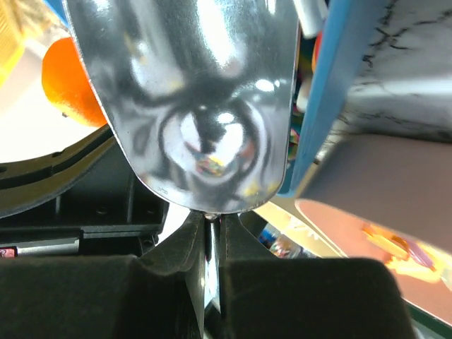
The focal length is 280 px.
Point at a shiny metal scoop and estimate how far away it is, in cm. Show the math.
Pixel: (192, 75)
Endpoints: (102, 106), (290, 106)
Apparent span = 290 − 102 = 188 px
Real span ≈ 5.7 cm
Depth = focal length × real span ÷ apparent span = 280 × 5.7 ÷ 188 = 8.5 cm
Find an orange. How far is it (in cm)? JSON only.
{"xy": [66, 87], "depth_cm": 20.8}
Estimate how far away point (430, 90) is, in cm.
9.0
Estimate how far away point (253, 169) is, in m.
0.097
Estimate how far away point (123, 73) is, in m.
0.077
